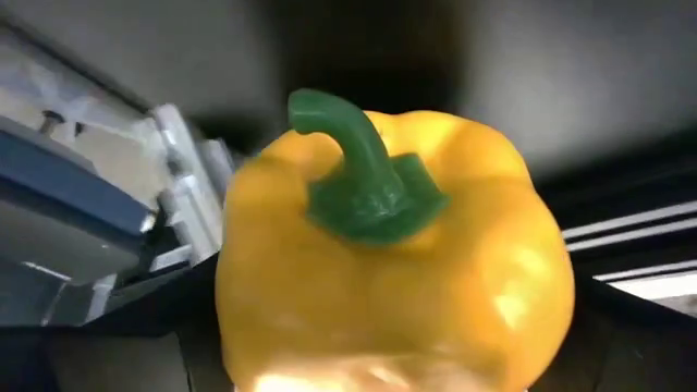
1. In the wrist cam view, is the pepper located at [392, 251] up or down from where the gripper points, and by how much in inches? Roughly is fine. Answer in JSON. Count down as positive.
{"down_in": -1}
